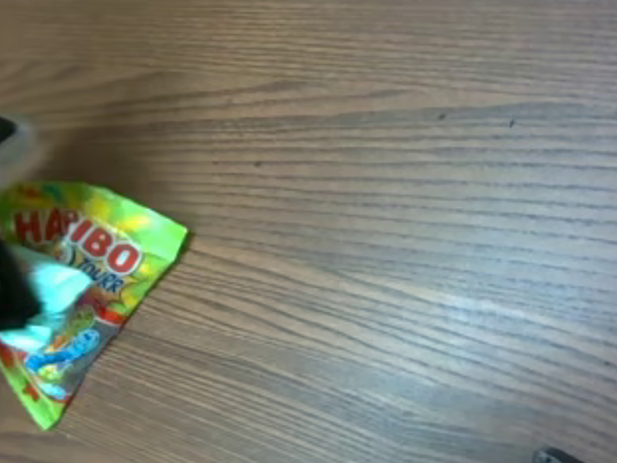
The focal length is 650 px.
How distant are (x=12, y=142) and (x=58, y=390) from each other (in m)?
0.19

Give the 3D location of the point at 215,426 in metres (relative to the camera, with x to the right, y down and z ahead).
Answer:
(-0.063, 0.130, 0.423)

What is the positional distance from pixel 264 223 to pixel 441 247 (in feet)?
0.38

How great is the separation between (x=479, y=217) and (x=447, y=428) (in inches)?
4.88

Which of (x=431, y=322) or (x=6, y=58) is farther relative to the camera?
(x=6, y=58)

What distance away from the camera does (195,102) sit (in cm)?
46.8

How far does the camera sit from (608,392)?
14.41 inches

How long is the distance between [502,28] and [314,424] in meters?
0.27

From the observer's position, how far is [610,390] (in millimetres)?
366

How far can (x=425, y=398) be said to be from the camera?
0.39 metres

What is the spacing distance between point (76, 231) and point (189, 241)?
0.264 ft

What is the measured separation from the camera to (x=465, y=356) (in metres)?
0.39

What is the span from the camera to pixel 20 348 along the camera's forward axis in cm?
43.5

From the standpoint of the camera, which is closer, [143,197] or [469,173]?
[469,173]

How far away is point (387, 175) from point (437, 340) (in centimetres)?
10.6

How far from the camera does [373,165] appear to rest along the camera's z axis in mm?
423

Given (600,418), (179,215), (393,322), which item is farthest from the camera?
(179,215)

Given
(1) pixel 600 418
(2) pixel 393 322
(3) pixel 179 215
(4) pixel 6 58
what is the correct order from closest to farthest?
1. (1) pixel 600 418
2. (2) pixel 393 322
3. (3) pixel 179 215
4. (4) pixel 6 58

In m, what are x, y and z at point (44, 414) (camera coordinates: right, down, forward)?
(-0.194, 0.135, 0.447)

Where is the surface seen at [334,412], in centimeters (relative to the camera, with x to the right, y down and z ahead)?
(1.5, 11.2, 40.4)

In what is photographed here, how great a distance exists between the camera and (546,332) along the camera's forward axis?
1.244 feet

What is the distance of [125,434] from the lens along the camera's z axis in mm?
440

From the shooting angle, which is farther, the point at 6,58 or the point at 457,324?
the point at 6,58
